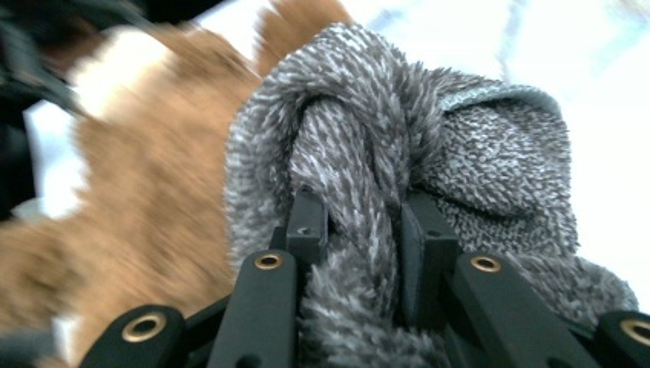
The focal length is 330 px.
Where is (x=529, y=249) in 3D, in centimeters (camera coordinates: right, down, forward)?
(5.9, 1.9, 9.5)

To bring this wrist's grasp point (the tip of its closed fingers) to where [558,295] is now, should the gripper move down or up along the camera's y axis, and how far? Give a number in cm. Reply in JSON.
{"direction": "down", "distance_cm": 2.0}

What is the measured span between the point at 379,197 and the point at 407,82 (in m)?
0.033

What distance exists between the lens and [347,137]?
8.7 cm

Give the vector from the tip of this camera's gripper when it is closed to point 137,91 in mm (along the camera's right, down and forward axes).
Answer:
(-122, -63, 88)

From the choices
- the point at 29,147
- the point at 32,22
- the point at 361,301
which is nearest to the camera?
the point at 361,301

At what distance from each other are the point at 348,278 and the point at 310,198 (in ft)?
0.082

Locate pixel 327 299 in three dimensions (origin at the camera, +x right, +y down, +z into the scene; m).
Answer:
(0.001, 0.024, 0.068)

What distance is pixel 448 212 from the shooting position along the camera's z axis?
0.334 ft

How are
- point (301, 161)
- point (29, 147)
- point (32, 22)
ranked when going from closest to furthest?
point (301, 161) → point (32, 22) → point (29, 147)

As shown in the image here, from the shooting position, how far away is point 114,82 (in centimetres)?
20.0

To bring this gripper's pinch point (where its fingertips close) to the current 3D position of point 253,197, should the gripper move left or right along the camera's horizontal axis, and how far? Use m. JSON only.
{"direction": "left", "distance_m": 0.029}

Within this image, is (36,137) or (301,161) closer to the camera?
(301,161)

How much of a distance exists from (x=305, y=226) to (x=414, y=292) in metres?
0.029

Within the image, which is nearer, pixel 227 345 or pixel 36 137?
pixel 227 345

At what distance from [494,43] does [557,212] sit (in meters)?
0.264

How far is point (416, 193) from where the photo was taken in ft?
0.299

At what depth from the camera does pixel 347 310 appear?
2.63 inches

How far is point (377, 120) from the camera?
0.085 m

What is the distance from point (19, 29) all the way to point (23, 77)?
0.125 feet

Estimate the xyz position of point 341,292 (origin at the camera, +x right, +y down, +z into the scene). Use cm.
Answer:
(0.3, 2.2, 6.9)

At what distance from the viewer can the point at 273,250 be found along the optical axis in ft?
0.238

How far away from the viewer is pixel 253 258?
71 millimetres

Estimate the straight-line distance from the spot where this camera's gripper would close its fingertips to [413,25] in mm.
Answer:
314

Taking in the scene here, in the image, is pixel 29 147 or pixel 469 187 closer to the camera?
pixel 469 187

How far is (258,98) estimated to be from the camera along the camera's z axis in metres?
0.096

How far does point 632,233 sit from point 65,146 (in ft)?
1.650
